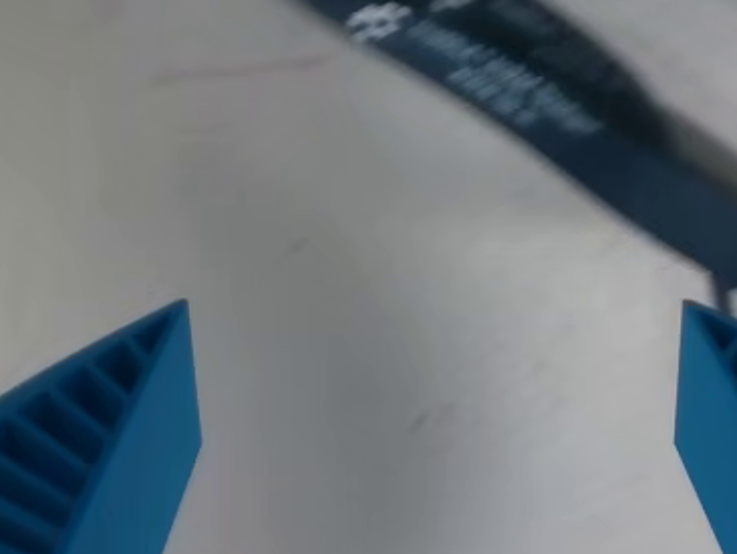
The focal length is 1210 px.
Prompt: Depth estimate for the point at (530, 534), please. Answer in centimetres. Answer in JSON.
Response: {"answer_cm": 36.6}

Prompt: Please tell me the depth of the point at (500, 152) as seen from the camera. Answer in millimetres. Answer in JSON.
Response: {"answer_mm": 321}

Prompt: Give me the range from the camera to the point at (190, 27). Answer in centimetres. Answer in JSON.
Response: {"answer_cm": 31.3}

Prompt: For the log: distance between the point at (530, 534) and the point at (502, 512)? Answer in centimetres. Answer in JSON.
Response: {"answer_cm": 1.2}

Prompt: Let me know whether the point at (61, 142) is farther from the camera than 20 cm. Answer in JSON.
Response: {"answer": true}

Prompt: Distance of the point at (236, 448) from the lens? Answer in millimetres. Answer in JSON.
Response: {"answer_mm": 358}

